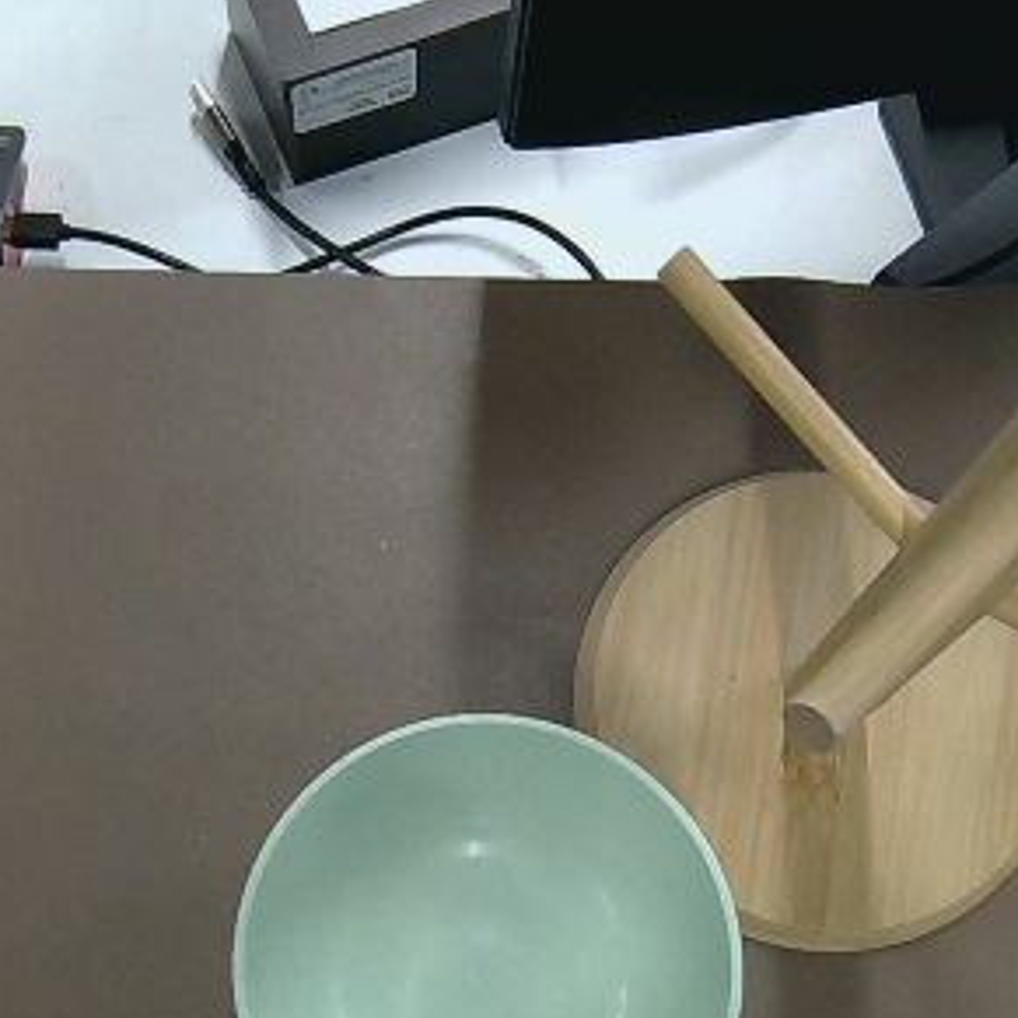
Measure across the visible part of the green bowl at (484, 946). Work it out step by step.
Physical size ≈ 13.4 cm
Edges: (236, 972), (739, 972)
Apparent size = 739 - 236 = 503 px
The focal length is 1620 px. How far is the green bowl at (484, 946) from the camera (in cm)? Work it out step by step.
Depth = focal length · physical size / apparent size = 1620 · 13.4 / 503 = 43.2 cm
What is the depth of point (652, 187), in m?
0.67
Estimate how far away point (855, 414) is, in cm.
53.2
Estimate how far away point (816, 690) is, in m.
0.25
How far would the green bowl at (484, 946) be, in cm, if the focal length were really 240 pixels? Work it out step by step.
Depth = focal length · physical size / apparent size = 240 · 13.4 / 503 = 6.4 cm
